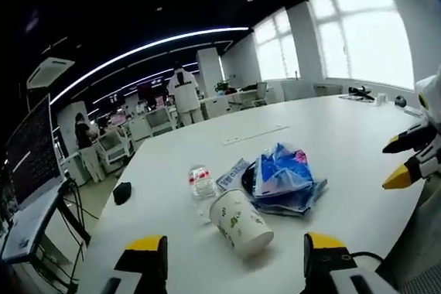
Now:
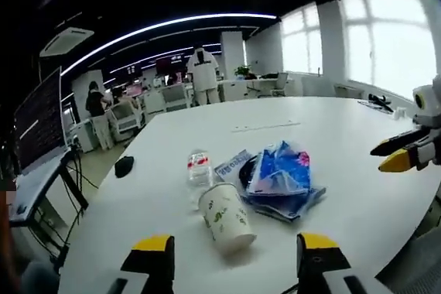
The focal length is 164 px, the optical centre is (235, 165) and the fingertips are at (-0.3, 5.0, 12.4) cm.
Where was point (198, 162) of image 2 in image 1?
[200, 176]
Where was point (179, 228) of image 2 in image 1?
[192, 243]
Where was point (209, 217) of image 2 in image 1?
[224, 225]
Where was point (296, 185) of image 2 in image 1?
[300, 180]
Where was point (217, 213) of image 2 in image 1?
[232, 219]
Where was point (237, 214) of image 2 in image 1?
[252, 215]
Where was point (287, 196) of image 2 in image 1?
[293, 191]
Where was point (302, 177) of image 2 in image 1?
[303, 173]
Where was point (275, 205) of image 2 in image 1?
[284, 203]
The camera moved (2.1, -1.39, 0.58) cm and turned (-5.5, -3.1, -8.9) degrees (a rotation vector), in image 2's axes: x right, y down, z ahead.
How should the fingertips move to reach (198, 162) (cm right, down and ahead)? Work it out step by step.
Match in image 1: (200, 176)
Lens distortion: small
Corrected for the turn = (200, 176) rotated by (5.5, 3.1, 8.9) degrees = (209, 155)
Disparity in x = 209 − 198 = 11 px
Pixels from centre = 209 − 235 = -26 px
Depth = (focal length × move right − pixels from centre × move ahead) / disparity = (164 × 2.1 − (-26) × 0.58) / 11 = (344.4 − (-15.08)) / 11 = 359.48 / 11 = 32.7 cm
Right of the camera ≈ -7.6 cm
Down from the camera ≈ -0.4 cm
From the fingertips = (right, down, depth) − fingertips = (-7.6, -0.4, 32.7) − (-0.3, 5.0, 12.4) = (-7.3, -5.4, 20.3) cm
If I closed now, would that point be between the fingertips? no
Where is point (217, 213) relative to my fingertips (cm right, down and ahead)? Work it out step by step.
Match in image 1: (232, 219)
Lens distortion: small
Corrected for the turn = (232, 219) rotated by (5.5, 3.1, 8.9) degrees = (234, 202)
Disparity in x = 234 − 217 = 17 px
Pixels from centre = 234 − 235 = -1 px
Depth = (focal length × move right − pixels from centre × move ahead) / disparity = (164 × 2.1 − (-1) × 0.58) / 17 = (344.4 − (-0.58)) / 17 = 344.98 / 17 = 20.3 cm
Right of the camera ≈ -2.3 cm
Down from the camera ≈ 6.3 cm
From the fingertips = (right, down, depth) − fingertips = (-2.3, 6.3, 20.3) − (-0.3, 5.0, 12.4) = (-2.0, 1.3, 7.9) cm
If I closed now, would that point be between the fingertips? no
